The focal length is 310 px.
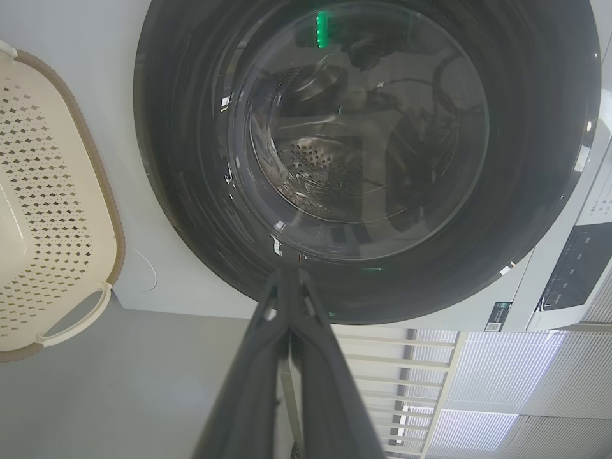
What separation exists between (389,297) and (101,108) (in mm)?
434

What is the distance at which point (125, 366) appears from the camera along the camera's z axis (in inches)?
23.82

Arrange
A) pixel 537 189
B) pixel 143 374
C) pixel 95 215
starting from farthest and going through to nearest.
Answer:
pixel 143 374 → pixel 95 215 → pixel 537 189

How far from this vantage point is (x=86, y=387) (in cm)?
51.8

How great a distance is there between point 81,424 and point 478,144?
718 millimetres

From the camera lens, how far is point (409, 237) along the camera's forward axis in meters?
0.404

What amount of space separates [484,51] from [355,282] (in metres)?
0.294

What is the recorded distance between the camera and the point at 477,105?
0.313 metres

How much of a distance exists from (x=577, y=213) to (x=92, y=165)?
23.47 inches

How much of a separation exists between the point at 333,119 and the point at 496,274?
26.5cm

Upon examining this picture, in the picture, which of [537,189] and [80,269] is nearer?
[537,189]

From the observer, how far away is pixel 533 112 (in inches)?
11.02

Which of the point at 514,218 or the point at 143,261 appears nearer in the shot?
the point at 514,218

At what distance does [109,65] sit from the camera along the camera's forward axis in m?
0.334

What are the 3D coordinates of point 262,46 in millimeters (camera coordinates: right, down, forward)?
(-45, -190, 317)

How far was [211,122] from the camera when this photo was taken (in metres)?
0.340

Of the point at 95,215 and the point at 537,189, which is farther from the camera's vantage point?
the point at 95,215

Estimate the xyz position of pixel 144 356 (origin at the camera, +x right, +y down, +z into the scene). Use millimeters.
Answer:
(-346, 272, 661)

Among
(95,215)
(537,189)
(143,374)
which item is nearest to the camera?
(537,189)

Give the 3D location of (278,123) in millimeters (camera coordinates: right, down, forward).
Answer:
(-32, -129, 375)

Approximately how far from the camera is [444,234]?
15.14 inches

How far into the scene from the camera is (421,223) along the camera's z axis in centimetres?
39.2

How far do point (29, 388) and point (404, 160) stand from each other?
1.958ft
